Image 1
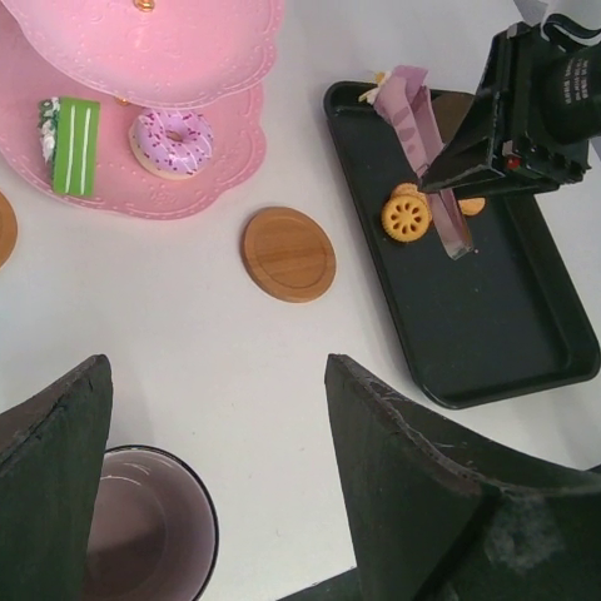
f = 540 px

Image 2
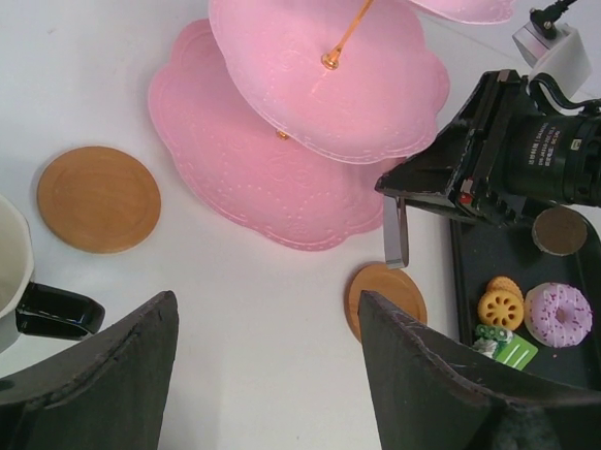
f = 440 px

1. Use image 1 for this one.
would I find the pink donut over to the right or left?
left
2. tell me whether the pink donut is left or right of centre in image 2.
right
